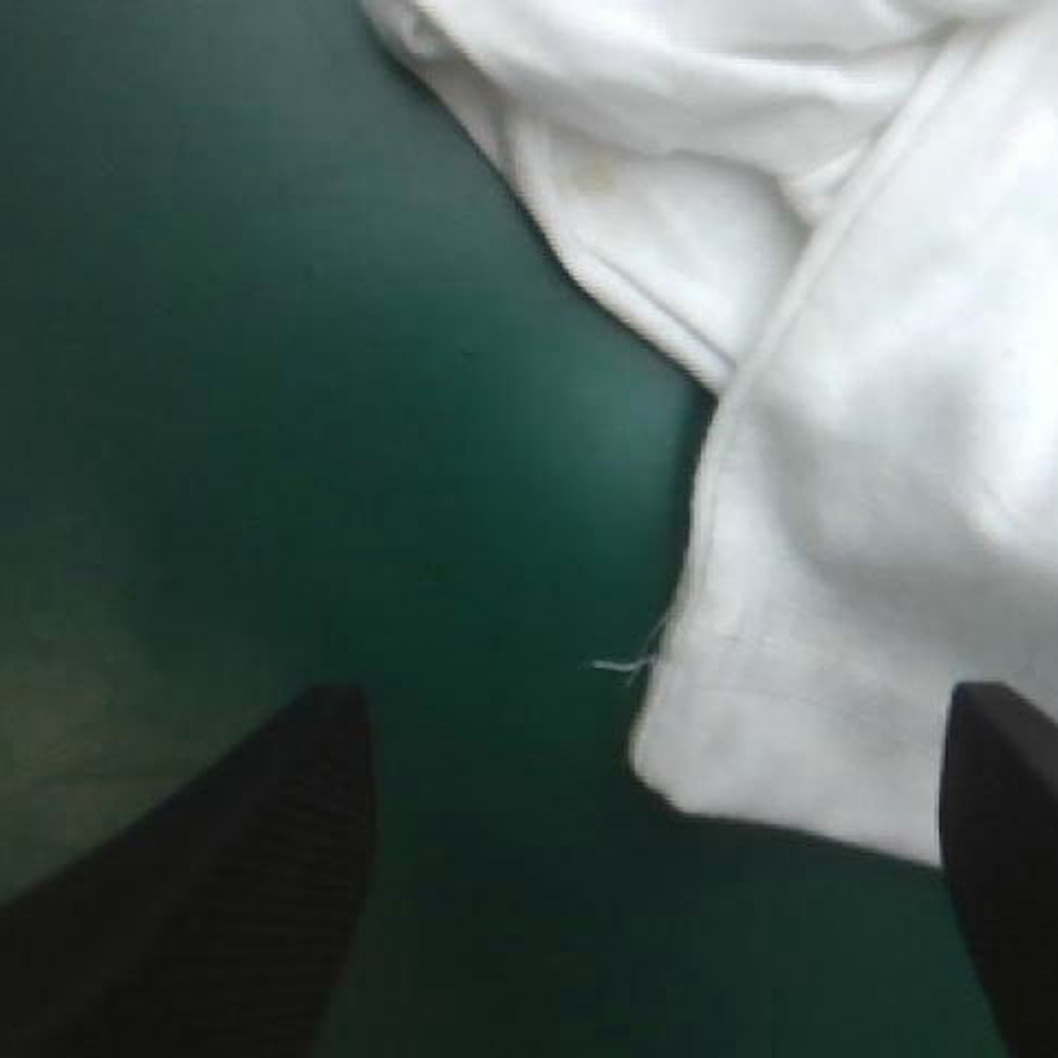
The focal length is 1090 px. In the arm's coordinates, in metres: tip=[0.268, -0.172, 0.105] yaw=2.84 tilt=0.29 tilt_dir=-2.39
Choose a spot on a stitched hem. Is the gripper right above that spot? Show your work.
Stitched hem: at (810, 662)
Where the gripper would land: (636, 680)
Offset right in the image ≈ 0.024 m
Offset up in the image ≈ 0.001 m
Image right, in the arm's axes = (cos(yaw), sin(yaw)) = (cos(2.84), sin(2.84)) = (-0.955, 0.297)
Image up, in the arm's axes = (-sin(yaw), cos(yaw)) = (-0.297, -0.955)
Move = offset right × image right + offset up × image up = 0.024 × (-0.955, 0.297) + 0.001 × (-0.297, -0.955) = (-0.023, 0.006) m
Target = tip + move = (0.268, -0.172) + (-0.023, 0.006) = (0.245, -0.166) m
Distance to move = √((-0.023)² + 0.006²) = 0.024 m
Lined up (within 0.02 m)? 0.024 ≥ 0.02, so no
